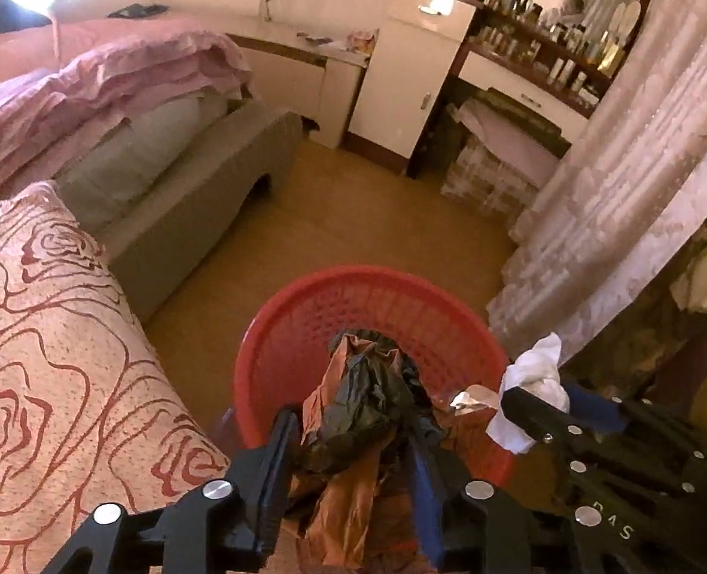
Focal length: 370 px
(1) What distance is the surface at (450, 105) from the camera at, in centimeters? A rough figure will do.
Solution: Around 134 centimeters.
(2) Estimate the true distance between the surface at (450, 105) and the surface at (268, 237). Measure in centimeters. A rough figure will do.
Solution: ~92 centimeters
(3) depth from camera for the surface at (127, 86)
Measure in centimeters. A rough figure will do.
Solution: 54 centimeters.
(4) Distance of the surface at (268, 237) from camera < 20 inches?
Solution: no
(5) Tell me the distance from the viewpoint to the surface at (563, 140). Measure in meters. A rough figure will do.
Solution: 1.23 meters.
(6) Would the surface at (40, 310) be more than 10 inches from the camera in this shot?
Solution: no
